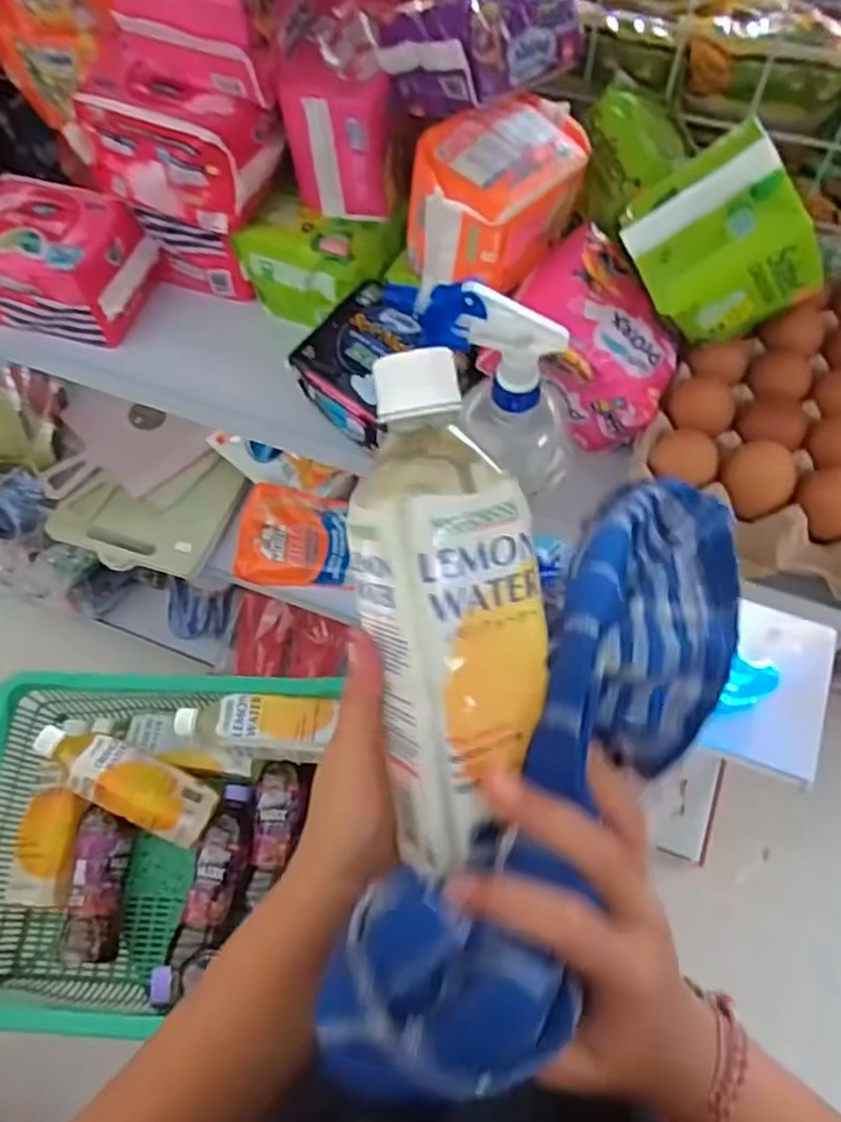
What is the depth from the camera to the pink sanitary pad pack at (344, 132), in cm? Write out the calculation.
Opposite edges: (313, 45), (323, 216)
Physical size parallel to the image plane ≈ 12.5 cm
Size in the image = √((323 − 313)² + (216 − 45)²) = 171 px
Focal length ≈ 730 px
Depth = focal length × physical size ÷ size in the image = 730 × 12.5 ÷ 171 = 53.4 cm
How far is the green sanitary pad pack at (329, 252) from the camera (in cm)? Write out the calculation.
Opposite edges: (233, 246), (402, 246)
Physical size parallel to the image plane ≈ 13.7 cm
Size in the image = 402 − 233 = 169 px
Depth = focal length × physical size ÷ size in the image = 730 × 13.7 ÷ 169 = 59.2 cm
